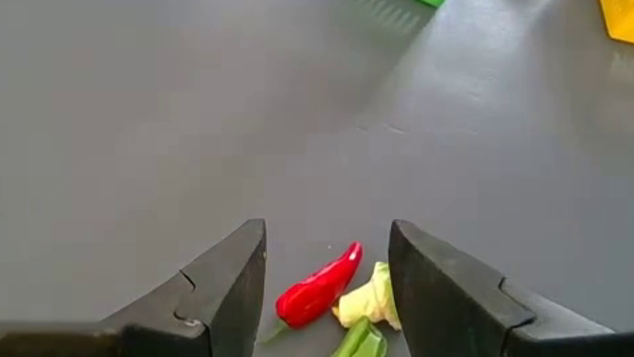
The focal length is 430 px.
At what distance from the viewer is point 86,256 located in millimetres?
188

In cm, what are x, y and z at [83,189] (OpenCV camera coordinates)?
(-11.4, 0.5, 20.4)

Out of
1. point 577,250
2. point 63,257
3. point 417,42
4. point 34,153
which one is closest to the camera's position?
point 63,257

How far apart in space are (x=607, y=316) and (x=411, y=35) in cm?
21.0

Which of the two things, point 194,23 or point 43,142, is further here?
point 194,23

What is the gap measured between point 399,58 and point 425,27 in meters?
0.045

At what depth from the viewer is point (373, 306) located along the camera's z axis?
0.187 metres

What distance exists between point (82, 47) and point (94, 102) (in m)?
0.046

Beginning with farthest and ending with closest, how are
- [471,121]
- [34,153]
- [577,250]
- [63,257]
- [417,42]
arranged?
[417,42] → [471,121] → [577,250] → [34,153] → [63,257]

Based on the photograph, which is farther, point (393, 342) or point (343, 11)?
point (343, 11)

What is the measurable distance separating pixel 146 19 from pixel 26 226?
15.5 cm

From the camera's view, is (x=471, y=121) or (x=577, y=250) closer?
(x=577, y=250)

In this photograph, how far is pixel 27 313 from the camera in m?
0.170

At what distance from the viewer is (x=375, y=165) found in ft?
0.809

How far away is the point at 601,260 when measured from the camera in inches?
9.53

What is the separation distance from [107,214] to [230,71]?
115mm

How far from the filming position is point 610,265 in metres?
0.241

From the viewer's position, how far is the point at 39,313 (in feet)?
0.562

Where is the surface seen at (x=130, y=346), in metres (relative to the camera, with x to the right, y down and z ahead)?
(-0.017, 0.015, 0.039)

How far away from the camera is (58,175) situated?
0.205m

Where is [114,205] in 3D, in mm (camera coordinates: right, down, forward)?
(-98, 13, 203)

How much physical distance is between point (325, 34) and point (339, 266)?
0.575 feet

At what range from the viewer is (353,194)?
0.766 ft
